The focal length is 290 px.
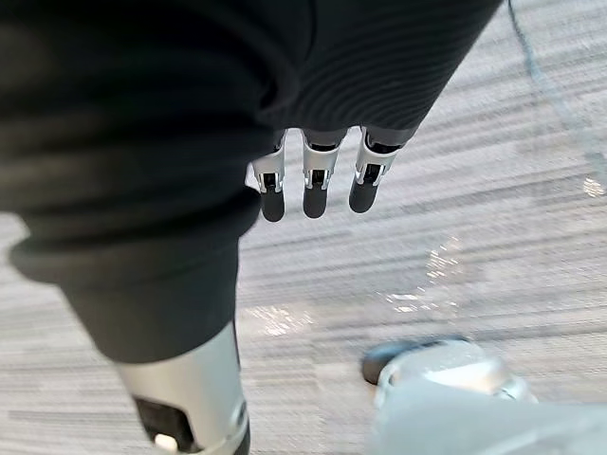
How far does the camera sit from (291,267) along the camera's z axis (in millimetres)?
600

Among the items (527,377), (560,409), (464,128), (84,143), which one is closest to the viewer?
(84,143)

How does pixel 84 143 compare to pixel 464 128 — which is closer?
pixel 84 143

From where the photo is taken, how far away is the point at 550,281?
0.476 m

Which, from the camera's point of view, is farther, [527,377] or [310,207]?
[527,377]

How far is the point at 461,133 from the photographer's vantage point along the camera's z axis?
54.6 centimetres

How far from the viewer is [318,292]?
576 millimetres

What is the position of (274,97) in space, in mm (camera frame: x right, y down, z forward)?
(-5, -31, 62)

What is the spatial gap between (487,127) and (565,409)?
0.509 metres

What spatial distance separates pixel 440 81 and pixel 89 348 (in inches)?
36.27

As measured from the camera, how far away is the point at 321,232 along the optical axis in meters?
0.594

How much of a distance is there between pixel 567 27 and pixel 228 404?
82.5 cm

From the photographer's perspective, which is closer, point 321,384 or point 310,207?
point 310,207

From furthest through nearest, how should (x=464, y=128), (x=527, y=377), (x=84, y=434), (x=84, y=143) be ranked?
1. (x=84, y=434)
2. (x=464, y=128)
3. (x=527, y=377)
4. (x=84, y=143)

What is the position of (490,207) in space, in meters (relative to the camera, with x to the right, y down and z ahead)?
(0.349, -0.059, 0.514)

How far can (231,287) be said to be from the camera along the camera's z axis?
2.66 inches

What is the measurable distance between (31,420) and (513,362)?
1.142 meters

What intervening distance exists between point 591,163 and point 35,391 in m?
1.357

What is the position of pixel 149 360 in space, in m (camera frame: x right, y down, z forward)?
(-0.029, 0.024, 0.057)

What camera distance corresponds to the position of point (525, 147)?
512 millimetres

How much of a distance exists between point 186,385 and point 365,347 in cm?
52.7

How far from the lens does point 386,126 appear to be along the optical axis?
97 millimetres

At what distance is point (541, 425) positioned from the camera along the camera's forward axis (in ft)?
0.586
